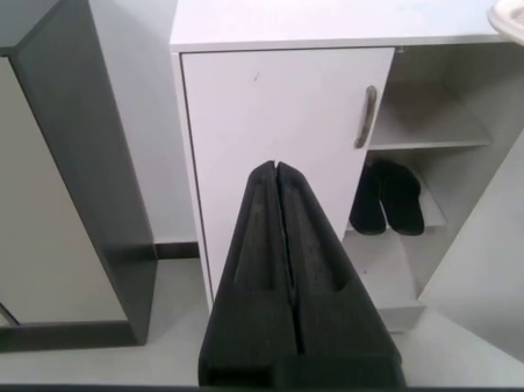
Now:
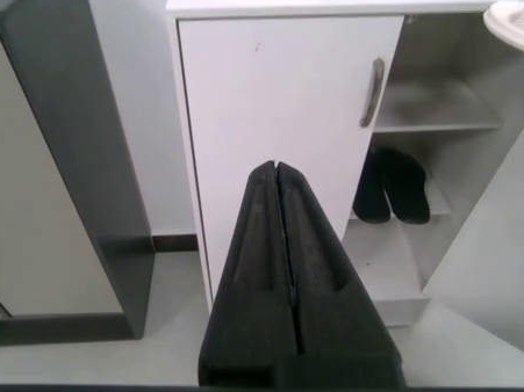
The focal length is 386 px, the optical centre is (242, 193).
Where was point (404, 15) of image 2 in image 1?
[395, 47]
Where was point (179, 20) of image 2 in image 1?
[182, 53]
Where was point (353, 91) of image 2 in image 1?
[348, 115]
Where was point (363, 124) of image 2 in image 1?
[357, 145]
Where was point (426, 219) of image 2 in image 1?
[421, 231]
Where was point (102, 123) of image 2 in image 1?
[107, 139]
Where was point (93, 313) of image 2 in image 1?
[98, 321]
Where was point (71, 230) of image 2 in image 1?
[78, 243]
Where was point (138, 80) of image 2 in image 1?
[142, 96]
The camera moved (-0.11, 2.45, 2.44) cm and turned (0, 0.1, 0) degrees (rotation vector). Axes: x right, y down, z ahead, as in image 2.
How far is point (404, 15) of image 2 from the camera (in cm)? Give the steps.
Same point in image 1: (395, 47)
Lens distortion: small
Without the rotation = (395, 47) rotated by (0, -0.1, 0) degrees = (394, 47)
Disparity in y = 47 - 15 = 32 px
Pixels from centre = 47 - 193 = -146 px
Depth = (focal length * move down - pixels from centre * move ahead) / disparity = (386 * 2.45 - (-146) * 2.44) / 32 = (945.7 - (-356.24)) / 32 = 1301.94 / 32 = 40.7 cm
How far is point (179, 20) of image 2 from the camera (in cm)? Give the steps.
Same point in image 1: (182, 53)
Lens distortion: small
Without the rotation = (182, 53) rotated by (0, -0.1, 0) degrees = (181, 53)
Disparity in y = 53 - 20 = 33 px
Pixels from centre = 53 - 193 = -140 px
Depth = (focal length * move down - pixels from centre * move ahead) / disparity = (386 * 2.45 - (-140) * 2.44) / 33 = (945.7 - (-341.6)) / 33 = 1287.3 / 33 = 39.0 cm
